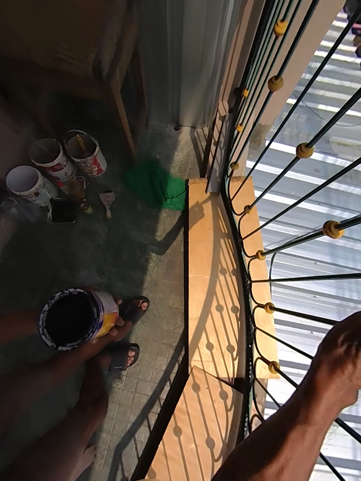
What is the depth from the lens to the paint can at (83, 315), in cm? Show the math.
Edge pixels: (39, 317), (118, 317)
Real span parallel to the image plane ≈ 16.1 cm
Apparent span = 118 − 39 = 79 px
Focal length ≈ 190 px
Depth = focal length × real span / apparent span = 190 × 16.1 / 79 = 38.7 cm
